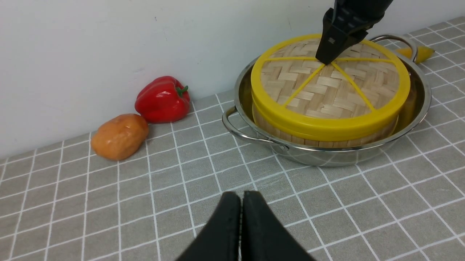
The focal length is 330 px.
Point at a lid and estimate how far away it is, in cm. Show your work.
Position in the image: (331, 102)
Edge pixels: (251, 79), (406, 98)
Size in the image = √((406 − 251)² + (98 − 79)²) = 156 px
Real size ≈ 20.4 cm
Depth = focal length × real size / size in the image = 330 × 20.4 / 156 = 43.2 cm
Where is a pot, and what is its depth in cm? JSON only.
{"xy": [309, 155], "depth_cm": 42.2}
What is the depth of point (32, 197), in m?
0.493
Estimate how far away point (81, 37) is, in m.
0.489
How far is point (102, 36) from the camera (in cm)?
49.9
